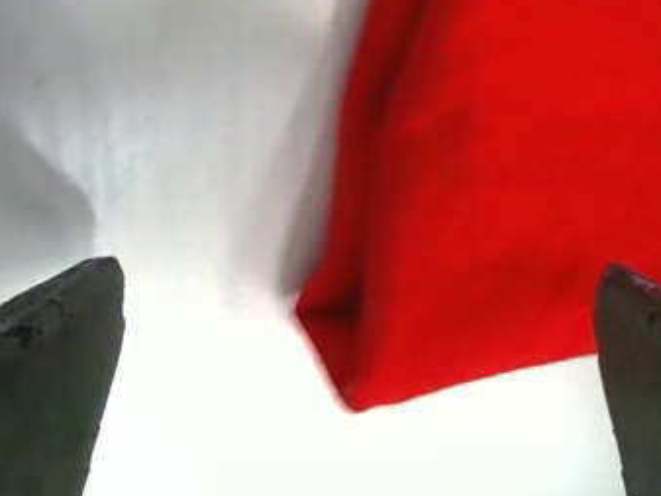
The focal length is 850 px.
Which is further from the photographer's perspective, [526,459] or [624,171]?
[526,459]

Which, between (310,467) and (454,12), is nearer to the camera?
(454,12)

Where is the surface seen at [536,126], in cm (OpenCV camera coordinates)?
(4.5, -2.7, 18.1)

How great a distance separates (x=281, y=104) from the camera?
161 millimetres

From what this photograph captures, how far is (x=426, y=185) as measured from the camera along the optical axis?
0.174 m

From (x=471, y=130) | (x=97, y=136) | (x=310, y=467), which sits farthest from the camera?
(x=310, y=467)

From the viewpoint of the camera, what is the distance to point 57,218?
0.504 feet

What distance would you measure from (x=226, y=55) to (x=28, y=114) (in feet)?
0.115

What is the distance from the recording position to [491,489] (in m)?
0.285

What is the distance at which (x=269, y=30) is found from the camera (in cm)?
15.0

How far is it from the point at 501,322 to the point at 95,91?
0.111 m

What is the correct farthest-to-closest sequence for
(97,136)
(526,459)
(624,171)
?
(526,459), (624,171), (97,136)

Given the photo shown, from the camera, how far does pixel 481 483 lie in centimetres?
28.0

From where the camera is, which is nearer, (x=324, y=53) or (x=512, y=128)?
(x=324, y=53)

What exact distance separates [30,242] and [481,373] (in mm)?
114

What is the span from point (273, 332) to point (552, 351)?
0.077 meters

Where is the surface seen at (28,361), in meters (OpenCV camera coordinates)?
(-0.038, 0.014, 0.111)

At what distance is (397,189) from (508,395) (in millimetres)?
110

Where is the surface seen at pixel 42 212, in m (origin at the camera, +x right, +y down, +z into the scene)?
(-0.051, -0.007, 0.152)

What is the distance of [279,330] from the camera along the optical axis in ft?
0.643

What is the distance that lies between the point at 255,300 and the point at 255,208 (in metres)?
0.024

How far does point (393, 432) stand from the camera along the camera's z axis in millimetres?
240

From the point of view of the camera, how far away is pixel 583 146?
19.2cm
